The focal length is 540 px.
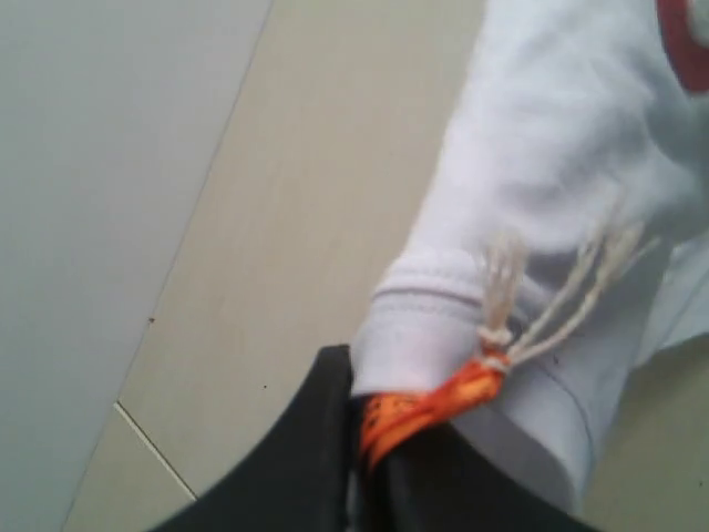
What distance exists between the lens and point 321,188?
0.58 meters

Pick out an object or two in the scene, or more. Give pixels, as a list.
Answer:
- ribbed collar [428,349]
- orange neck tag [428,405]

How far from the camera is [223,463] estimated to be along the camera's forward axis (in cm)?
61.2

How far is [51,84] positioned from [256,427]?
0.39 m

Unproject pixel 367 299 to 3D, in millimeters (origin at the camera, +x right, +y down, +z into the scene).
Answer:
(15, 57, 534)

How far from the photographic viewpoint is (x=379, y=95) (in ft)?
1.79

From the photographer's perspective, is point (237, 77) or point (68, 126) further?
point (237, 77)

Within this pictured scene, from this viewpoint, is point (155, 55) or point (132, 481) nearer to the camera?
point (155, 55)

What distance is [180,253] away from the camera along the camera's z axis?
68.9 centimetres

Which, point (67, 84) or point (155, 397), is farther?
point (155, 397)

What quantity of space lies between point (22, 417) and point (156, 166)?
0.31 metres

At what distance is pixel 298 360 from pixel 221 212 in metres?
0.21

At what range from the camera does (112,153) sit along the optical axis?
21.46 inches

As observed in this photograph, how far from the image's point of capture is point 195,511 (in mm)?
62

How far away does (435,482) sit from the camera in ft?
0.22

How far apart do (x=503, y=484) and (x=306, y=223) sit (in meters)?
0.52

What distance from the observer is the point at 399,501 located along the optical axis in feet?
0.21

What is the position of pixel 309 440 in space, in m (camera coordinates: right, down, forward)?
(-0.006, 0.029, 0.079)
